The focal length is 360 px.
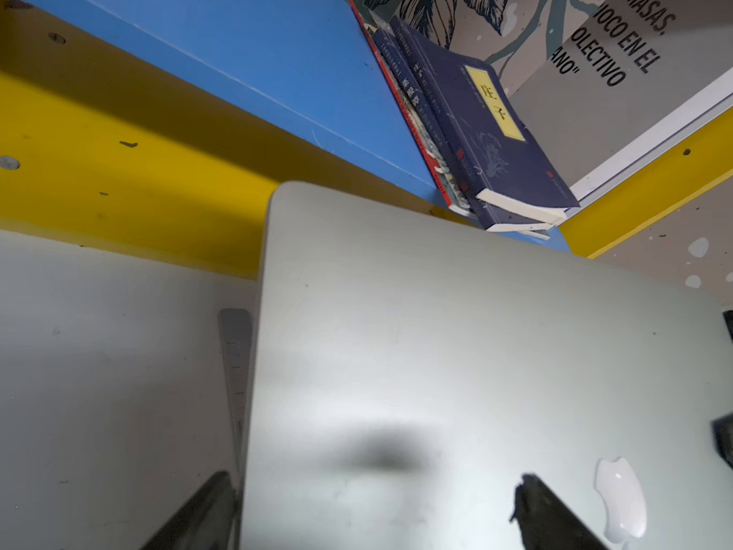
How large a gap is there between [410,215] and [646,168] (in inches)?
13.54

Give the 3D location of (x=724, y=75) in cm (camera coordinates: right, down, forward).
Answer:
(28.6, -14.9, 28.2)

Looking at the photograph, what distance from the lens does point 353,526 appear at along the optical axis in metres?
0.099

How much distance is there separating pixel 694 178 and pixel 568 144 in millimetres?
112

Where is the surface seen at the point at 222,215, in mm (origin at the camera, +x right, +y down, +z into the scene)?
(-116, -45, 300)

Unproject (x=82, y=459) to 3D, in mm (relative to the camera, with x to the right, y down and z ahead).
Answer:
(-140, 85, 181)

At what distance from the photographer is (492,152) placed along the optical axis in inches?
11.22

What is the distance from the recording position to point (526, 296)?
15.9cm

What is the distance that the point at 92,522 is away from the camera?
0.172 metres

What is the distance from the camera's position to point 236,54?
179mm

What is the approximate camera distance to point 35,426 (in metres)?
0.178

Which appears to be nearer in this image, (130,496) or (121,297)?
(130,496)

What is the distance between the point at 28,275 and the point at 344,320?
7.98 inches

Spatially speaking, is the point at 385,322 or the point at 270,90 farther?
the point at 270,90

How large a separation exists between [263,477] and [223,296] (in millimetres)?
201

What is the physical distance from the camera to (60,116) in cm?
25.7

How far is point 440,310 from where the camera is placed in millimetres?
136

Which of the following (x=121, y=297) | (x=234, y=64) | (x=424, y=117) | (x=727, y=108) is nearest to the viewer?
(x=234, y=64)

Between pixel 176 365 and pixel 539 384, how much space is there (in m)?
0.208

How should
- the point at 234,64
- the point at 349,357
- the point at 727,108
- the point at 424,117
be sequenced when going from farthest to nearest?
the point at 727,108, the point at 424,117, the point at 234,64, the point at 349,357

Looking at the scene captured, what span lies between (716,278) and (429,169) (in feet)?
2.243

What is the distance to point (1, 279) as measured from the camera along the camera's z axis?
20.1 centimetres

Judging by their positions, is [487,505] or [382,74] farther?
[382,74]
